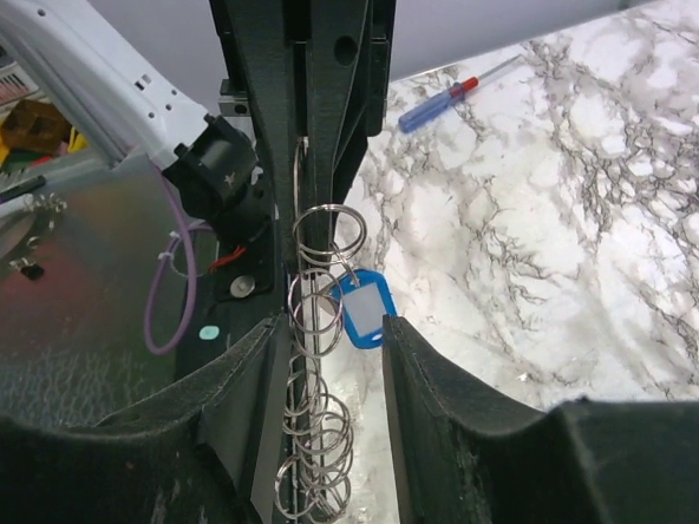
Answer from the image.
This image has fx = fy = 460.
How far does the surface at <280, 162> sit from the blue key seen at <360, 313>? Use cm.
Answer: 6.5 centimetres.
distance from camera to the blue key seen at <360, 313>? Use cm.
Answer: 18.1 centimetres.
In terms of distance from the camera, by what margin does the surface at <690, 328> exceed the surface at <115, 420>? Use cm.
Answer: 29.3 centimetres.
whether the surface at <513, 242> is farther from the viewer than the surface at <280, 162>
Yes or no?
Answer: Yes.
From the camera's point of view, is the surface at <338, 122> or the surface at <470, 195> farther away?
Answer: The surface at <470, 195>.
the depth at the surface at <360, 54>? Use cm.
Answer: 17.4 centimetres.
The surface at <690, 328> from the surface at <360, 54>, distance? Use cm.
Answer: 35.2 centimetres.
